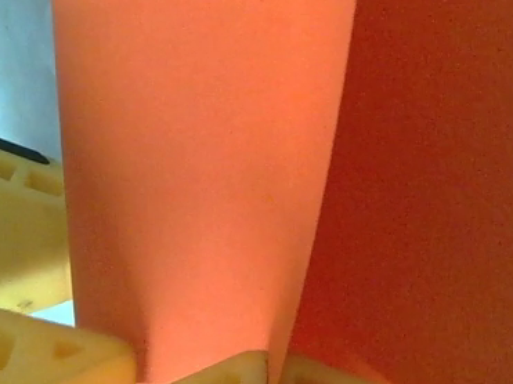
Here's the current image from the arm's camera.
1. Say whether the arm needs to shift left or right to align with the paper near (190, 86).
left
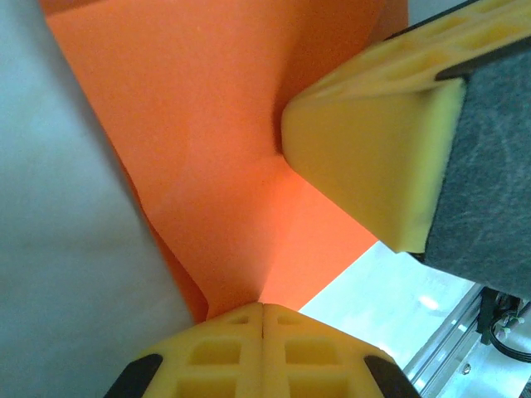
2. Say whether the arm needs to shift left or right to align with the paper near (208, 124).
left
